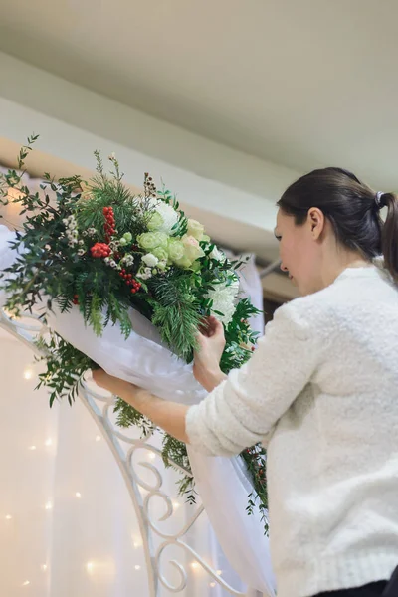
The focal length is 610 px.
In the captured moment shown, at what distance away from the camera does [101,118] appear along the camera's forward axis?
8.54 feet

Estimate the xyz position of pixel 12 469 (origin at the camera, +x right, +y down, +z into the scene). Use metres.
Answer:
(-0.66, 0.60, 2.17)

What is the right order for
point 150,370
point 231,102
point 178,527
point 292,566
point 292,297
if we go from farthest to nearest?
point 292,297 → point 231,102 → point 178,527 → point 150,370 → point 292,566

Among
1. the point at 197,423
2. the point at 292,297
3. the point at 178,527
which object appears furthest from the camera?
the point at 292,297

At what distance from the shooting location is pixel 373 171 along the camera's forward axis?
3068 mm

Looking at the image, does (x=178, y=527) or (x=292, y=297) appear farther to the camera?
(x=292, y=297)

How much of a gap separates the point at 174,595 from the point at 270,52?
6.57 feet

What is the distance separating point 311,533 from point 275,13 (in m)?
1.87

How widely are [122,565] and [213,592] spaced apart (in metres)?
0.33

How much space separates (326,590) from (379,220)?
66 cm

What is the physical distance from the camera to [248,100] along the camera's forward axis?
2.62 meters

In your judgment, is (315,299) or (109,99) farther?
(109,99)

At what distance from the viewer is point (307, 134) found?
283 centimetres

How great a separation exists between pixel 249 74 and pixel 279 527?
6.63 ft

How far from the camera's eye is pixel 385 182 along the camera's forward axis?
3.17m

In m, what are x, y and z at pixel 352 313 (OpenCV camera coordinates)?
(0.23, 0.02, 0.90)

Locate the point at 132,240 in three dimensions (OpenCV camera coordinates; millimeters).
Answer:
(-138, -122, 1280)

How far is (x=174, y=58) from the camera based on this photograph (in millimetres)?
2398

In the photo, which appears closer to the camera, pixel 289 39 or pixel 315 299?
pixel 315 299

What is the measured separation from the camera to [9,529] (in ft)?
6.77

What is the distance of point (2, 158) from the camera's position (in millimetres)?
2400

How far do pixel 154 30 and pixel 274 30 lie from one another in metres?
0.44

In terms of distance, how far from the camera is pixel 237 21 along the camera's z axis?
2189 millimetres
